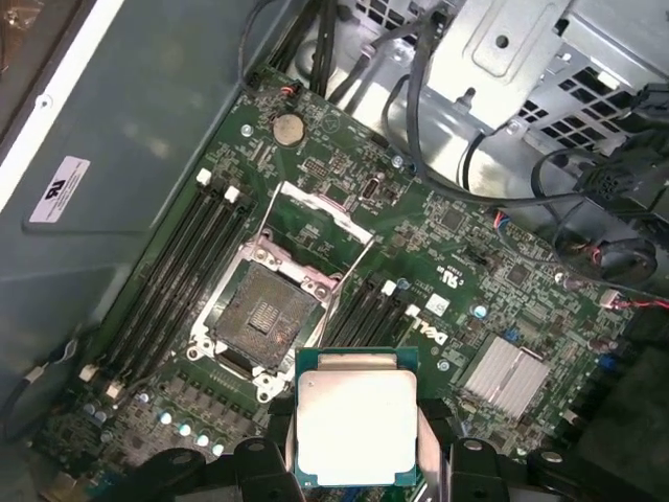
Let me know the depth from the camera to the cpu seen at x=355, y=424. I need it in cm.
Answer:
The depth is 14.4 centimeters.
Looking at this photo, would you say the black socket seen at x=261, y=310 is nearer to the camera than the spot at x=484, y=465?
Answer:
No
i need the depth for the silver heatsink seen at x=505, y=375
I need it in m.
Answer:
0.274 meters.
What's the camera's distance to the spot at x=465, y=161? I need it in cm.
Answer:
Depth: 28.2 centimeters.
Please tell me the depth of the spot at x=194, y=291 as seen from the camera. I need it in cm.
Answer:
Around 27.7 centimeters.
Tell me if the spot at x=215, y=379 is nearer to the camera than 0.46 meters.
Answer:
Yes
